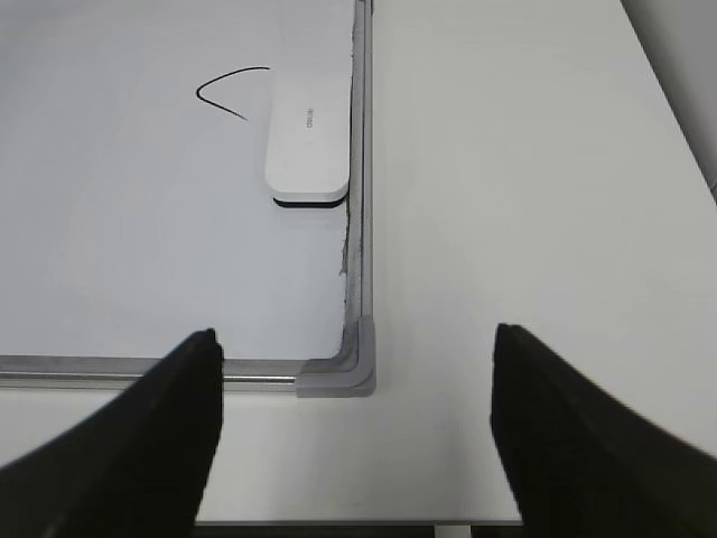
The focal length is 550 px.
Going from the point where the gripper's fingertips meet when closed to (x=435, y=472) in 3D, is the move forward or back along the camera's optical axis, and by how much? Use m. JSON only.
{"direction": "forward", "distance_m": 0.186}

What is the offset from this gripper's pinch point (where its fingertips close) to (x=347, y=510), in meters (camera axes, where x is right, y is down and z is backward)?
(-0.006, 0.115, -0.175)

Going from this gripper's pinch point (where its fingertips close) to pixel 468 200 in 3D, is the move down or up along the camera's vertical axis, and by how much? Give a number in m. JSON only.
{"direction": "up", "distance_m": 0.063}

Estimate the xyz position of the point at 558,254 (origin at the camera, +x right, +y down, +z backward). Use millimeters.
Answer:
(140, 5, -393)

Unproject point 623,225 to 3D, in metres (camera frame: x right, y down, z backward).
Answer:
(0.193, -0.017, -0.408)

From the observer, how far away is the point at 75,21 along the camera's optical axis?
1.783 feet

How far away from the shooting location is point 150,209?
1.330ft

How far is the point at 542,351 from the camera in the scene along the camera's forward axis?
104mm

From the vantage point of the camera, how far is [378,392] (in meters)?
0.333

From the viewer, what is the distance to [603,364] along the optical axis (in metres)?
0.343

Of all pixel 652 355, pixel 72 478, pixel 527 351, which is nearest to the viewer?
pixel 72 478

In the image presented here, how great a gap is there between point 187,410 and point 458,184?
0.361m

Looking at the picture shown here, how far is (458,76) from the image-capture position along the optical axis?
50.8 cm

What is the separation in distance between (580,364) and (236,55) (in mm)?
394

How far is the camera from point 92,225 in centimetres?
39.6

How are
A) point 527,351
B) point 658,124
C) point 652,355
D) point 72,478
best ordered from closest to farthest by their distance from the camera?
point 72,478 → point 527,351 → point 652,355 → point 658,124

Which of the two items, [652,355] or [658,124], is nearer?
[652,355]

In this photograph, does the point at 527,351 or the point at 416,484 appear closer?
the point at 527,351

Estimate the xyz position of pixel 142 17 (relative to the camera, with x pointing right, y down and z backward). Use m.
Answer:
(-0.216, -0.229, -0.548)

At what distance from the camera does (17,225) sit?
1.300ft

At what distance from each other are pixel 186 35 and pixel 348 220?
276 millimetres

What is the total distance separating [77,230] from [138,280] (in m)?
0.068

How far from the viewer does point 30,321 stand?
1.151ft

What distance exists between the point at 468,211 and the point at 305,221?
124mm

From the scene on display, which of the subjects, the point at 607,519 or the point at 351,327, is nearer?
the point at 607,519

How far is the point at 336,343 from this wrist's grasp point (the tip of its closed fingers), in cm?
22.2

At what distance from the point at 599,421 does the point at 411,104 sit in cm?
43.2
